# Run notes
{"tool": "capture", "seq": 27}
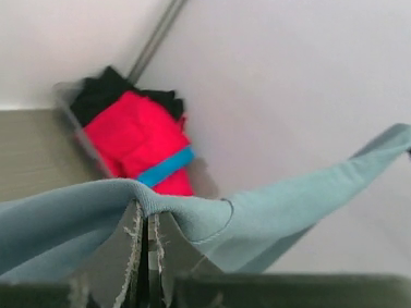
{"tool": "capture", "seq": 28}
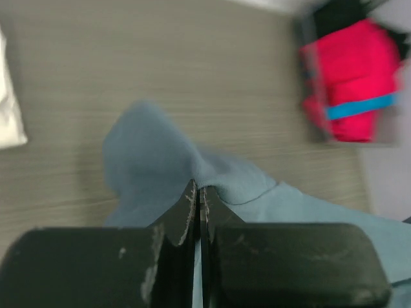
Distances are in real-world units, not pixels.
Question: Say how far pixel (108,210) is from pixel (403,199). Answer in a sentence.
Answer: I'd say 31.2 inches.

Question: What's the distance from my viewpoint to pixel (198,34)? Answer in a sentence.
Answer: I'd say 23.2 inches.

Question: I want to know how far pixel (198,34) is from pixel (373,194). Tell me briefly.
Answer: About 27.5 inches apart.

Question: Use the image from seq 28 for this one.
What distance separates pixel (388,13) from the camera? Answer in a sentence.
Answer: It's 29.2 inches away.

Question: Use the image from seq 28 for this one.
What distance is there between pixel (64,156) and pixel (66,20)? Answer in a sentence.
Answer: It's about 9.9 inches.

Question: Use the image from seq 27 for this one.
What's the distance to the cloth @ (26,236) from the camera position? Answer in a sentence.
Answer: The depth is 6.8 inches.

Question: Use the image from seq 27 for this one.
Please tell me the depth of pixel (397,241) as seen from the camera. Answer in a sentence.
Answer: It's roughly 35.4 inches from the lens.

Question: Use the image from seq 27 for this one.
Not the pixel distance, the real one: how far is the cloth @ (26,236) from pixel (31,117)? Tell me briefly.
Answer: Looks like 36.3 inches.

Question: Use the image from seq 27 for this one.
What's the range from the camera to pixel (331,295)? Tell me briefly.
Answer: Approximately 1.4 inches.

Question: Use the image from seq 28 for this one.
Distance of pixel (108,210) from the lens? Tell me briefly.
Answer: Roughly 16.6 inches.

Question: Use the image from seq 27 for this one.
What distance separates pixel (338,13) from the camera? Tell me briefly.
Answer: Somewhere near 35.7 inches.

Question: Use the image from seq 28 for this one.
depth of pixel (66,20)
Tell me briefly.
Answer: 17.9 inches, roughly.

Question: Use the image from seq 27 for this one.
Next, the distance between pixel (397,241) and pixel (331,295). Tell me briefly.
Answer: Looks like 37.6 inches.

